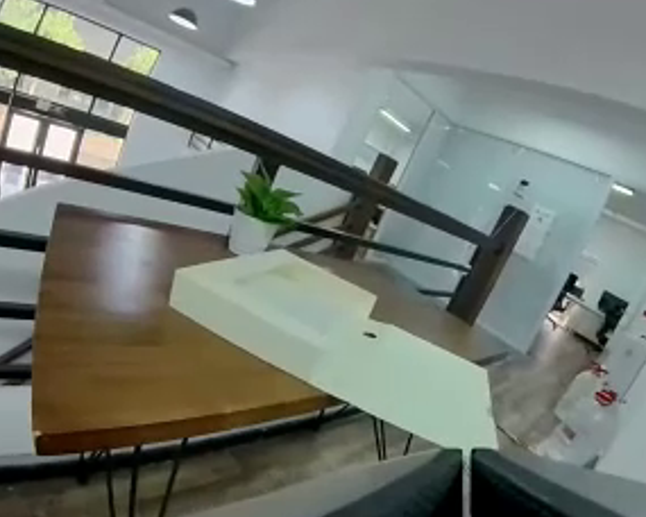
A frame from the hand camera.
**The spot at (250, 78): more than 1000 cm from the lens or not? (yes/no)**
no

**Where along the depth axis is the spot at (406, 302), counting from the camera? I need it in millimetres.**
~983 mm

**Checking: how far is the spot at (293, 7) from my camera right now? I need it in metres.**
~4.776 m

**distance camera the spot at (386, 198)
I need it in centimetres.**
~125.3 cm

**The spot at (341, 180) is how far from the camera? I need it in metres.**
~1.118 m

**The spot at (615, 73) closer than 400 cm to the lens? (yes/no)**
yes

